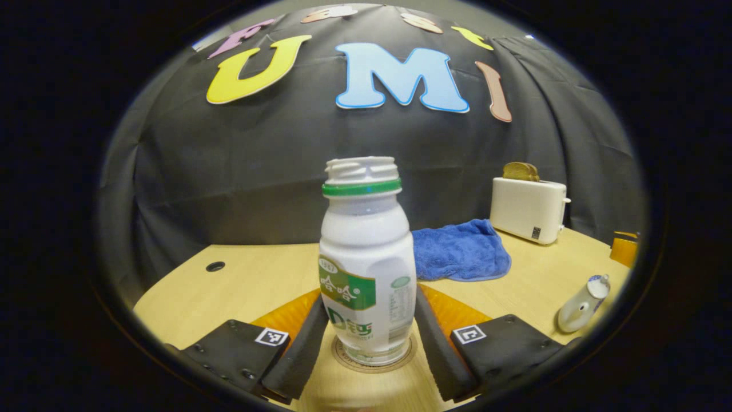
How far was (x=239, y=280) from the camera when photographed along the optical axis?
27.6 centimetres

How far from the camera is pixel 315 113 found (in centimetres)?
36.7

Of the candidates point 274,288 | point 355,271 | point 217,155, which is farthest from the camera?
point 217,155

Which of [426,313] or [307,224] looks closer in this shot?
[426,313]

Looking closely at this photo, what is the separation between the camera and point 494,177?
45.4 centimetres

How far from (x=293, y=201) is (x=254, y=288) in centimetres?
24.4

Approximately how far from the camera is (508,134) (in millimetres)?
425

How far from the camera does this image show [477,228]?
1.188 ft

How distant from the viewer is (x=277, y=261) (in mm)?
368

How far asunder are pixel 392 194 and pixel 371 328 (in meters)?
0.090

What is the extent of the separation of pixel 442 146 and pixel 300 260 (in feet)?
1.522

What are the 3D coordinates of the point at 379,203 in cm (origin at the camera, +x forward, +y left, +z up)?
(8.1, -0.6, 0.3)

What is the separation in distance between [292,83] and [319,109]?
0.421 feet

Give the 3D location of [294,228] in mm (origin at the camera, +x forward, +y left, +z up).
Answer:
(436, 185, -55)

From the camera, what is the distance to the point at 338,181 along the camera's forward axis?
8.0 centimetres

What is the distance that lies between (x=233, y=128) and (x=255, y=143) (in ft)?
0.339

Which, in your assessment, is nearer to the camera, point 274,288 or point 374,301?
point 374,301

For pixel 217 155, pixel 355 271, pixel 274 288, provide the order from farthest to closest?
1. pixel 217 155
2. pixel 274 288
3. pixel 355 271

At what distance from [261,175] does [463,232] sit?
50.6 centimetres

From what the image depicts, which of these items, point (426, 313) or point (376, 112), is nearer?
point (426, 313)

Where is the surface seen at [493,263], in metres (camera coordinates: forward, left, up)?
(0.262, -0.230, -0.112)

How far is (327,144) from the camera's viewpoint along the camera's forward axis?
1.279ft

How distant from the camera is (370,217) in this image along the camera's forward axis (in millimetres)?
80
